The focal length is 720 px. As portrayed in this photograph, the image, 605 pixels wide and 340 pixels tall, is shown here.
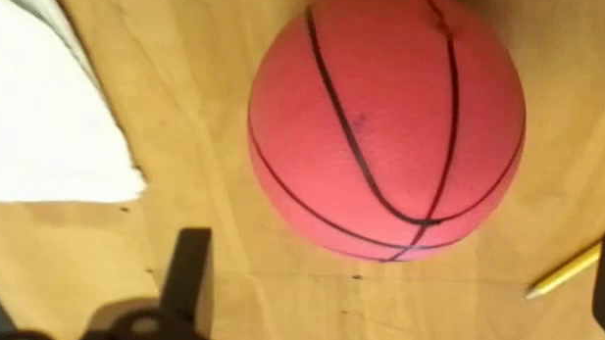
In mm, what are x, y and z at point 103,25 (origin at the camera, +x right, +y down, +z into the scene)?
(-103, -75, 367)

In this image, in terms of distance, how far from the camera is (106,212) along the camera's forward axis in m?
0.470

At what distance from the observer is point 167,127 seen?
16.13 inches

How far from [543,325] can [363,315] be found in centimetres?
12.0

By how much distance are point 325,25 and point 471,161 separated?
7.2cm

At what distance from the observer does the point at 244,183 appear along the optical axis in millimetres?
433

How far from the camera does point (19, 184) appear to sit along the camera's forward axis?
1.488 ft

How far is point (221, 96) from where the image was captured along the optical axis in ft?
1.278

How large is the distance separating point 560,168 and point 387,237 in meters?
0.165

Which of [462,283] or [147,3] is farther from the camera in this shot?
[462,283]

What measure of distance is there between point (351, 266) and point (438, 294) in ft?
0.203

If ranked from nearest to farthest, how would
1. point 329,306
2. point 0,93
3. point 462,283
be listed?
point 0,93, point 462,283, point 329,306

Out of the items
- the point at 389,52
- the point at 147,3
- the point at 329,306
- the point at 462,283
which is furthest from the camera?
the point at 329,306

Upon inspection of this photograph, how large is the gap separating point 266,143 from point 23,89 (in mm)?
186

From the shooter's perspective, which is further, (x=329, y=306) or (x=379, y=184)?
(x=329, y=306)

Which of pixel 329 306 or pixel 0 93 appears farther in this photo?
pixel 329 306

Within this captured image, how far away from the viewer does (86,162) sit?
1.415 feet

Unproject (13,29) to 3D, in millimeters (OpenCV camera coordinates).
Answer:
(-148, -72, 359)

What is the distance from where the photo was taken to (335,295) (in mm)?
497

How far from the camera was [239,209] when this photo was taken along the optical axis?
451 millimetres

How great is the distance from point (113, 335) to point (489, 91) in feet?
0.606

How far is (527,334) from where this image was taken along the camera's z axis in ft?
1.629

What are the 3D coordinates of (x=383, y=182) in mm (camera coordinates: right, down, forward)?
(28, 4, 256)
